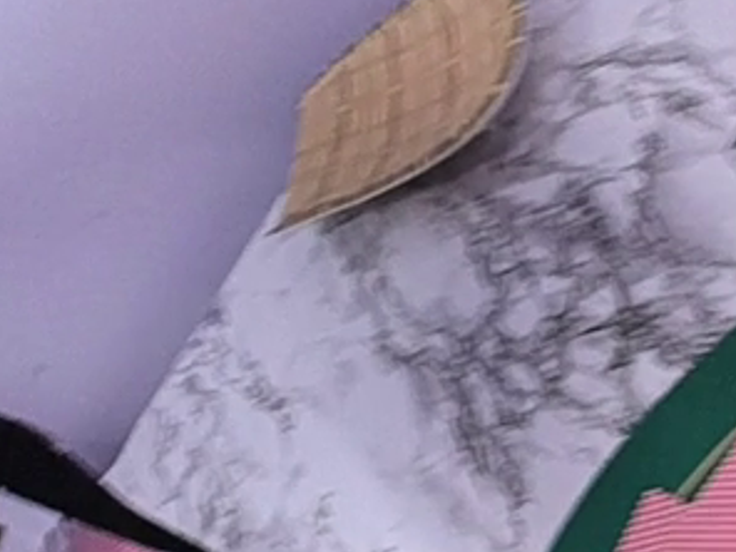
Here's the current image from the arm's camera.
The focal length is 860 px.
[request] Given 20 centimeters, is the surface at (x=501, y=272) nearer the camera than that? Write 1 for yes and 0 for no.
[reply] 0
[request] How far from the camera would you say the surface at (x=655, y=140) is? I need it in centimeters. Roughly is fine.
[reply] 38 centimeters.
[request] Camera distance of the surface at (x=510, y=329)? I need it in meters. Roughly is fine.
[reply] 0.40 meters.
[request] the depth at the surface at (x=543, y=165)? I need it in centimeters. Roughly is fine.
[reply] 43 centimeters.
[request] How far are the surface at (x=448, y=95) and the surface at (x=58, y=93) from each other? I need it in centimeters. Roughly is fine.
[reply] 28 centimeters.
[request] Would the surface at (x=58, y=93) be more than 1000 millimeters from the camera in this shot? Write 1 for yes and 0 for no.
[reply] 0
